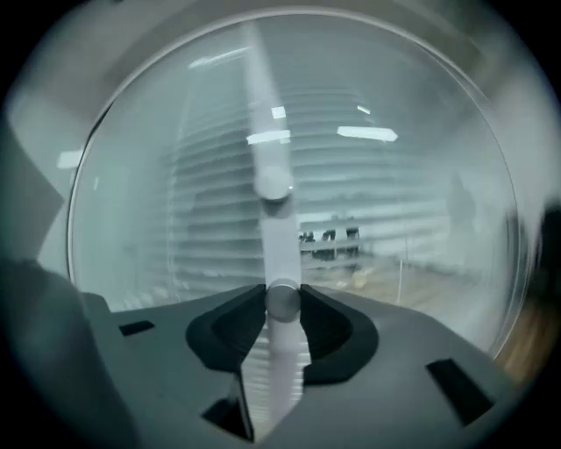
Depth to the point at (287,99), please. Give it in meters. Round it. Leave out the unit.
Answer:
0.18
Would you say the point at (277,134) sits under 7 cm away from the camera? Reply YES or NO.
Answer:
NO
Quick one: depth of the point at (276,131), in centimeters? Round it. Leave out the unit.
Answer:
13
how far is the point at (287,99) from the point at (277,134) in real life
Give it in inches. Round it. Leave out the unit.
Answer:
5
